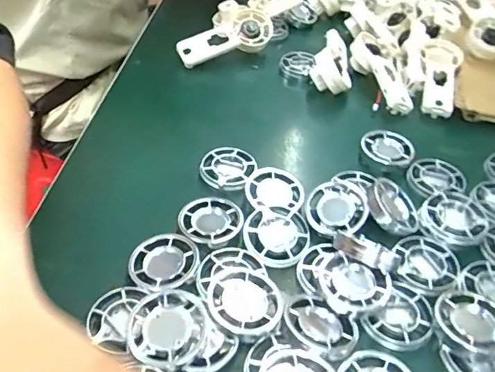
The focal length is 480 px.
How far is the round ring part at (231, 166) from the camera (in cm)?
33.8
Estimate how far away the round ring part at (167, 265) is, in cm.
27.2
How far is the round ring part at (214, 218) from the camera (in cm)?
29.8
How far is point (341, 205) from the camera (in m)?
0.301
